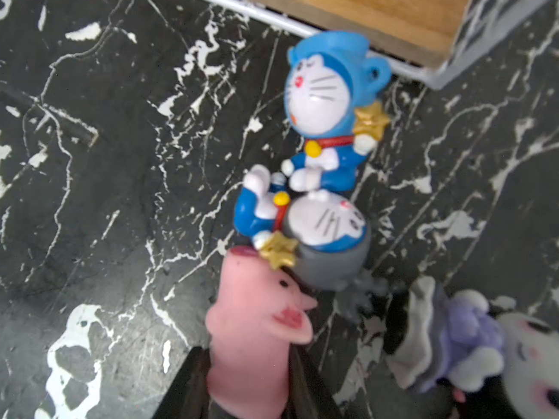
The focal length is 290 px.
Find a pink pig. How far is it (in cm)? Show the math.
Pixel: (250, 350)
Edges: (206, 319), (289, 349)
Size in the image = √((289 − 206)² + (349 − 319)²) = 88 px
Real size ≈ 2.4 cm
Distance from the camera = focal length × real size ÷ size in the image = 290 × 2.4 ÷ 88 = 7.9 cm
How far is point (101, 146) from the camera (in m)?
0.117
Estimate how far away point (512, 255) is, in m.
0.105
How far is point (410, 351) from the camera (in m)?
0.080
